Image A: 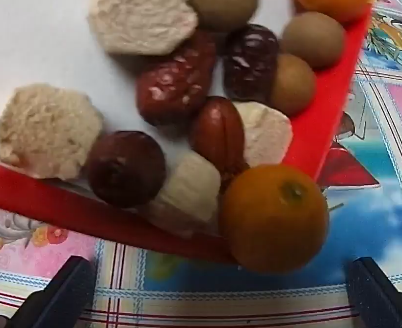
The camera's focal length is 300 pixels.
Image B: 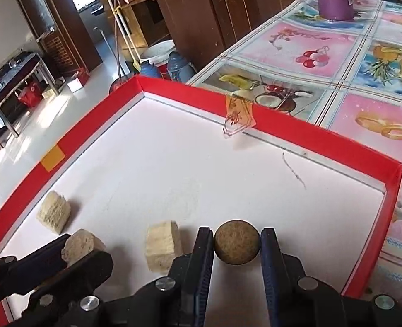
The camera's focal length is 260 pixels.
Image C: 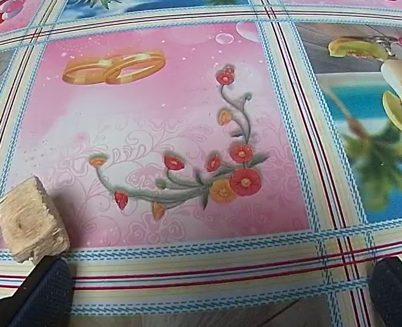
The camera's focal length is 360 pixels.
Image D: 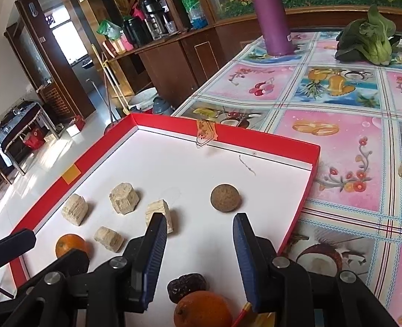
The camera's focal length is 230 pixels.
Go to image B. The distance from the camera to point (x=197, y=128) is 21 cm.
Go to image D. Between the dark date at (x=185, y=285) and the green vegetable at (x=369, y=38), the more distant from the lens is the green vegetable.
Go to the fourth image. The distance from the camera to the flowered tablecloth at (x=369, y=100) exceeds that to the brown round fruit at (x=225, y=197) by 5 cm.
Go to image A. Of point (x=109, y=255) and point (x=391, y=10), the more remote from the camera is point (x=391, y=10).
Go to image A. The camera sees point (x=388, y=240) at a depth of 11 cm.
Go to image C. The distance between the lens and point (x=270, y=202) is 13 cm.
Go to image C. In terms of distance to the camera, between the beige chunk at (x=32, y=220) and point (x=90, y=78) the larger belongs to point (x=90, y=78).
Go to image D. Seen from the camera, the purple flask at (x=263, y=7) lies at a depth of 36 cm.
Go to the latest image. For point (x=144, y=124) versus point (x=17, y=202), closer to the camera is point (x=144, y=124).
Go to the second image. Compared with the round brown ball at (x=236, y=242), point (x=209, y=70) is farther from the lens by 16 cm.
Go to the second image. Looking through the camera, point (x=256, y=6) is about 117 cm away.
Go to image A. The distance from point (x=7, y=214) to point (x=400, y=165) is 21 cm.
